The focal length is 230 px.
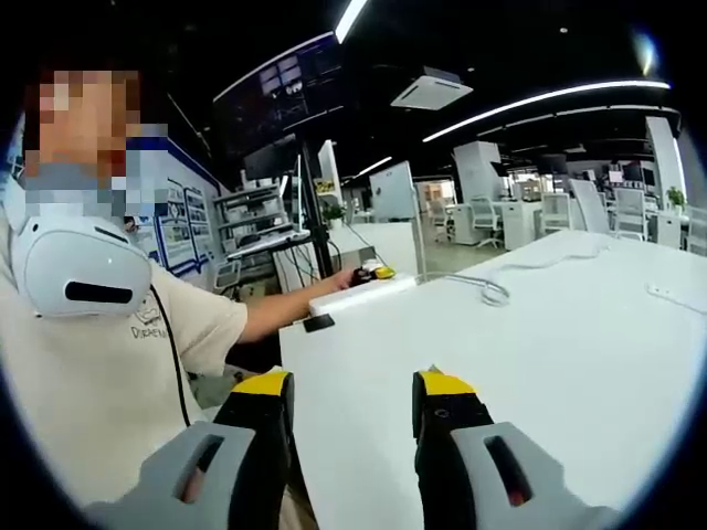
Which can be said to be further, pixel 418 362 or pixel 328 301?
pixel 328 301

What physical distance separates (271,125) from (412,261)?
5.550 ft

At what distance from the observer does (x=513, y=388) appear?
0.161 meters

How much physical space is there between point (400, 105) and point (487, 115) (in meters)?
1.878

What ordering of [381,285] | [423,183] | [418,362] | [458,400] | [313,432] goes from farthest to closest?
[423,183] → [381,285] → [418,362] → [313,432] → [458,400]

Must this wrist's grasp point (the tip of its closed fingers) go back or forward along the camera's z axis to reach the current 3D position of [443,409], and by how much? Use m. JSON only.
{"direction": "back", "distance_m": 0.049}

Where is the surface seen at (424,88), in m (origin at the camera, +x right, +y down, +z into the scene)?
(0.958, -2.408, 2.305)

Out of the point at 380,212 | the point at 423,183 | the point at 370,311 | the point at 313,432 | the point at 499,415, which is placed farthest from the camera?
the point at 423,183

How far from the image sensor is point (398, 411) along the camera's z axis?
181 millimetres

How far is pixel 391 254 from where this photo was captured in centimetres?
203.6

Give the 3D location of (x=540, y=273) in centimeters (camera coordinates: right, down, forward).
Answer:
(41.3, 0.9, 38.9)

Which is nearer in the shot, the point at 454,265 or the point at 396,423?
the point at 396,423

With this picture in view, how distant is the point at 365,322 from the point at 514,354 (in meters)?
0.232

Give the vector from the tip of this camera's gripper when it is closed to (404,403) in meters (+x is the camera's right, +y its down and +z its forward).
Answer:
(0.037, 0.071, 0.061)

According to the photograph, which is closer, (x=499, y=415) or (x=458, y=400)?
(x=458, y=400)

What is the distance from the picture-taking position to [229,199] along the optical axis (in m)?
4.352

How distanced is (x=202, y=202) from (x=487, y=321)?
445.1 cm

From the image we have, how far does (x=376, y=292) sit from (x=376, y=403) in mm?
282

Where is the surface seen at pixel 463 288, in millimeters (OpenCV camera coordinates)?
(216, 38, 418)

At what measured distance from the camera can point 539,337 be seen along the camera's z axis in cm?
21.3

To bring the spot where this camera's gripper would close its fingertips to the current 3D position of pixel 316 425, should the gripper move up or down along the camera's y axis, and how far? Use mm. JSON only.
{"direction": "down", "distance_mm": 89}

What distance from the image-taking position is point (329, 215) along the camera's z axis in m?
3.188

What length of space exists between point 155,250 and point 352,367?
235.6 centimetres

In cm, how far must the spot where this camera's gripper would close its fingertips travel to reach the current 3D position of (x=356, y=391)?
11.6

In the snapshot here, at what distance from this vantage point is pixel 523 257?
1.682 feet

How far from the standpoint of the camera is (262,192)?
178.87 inches

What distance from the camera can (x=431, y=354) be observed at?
0.253 meters
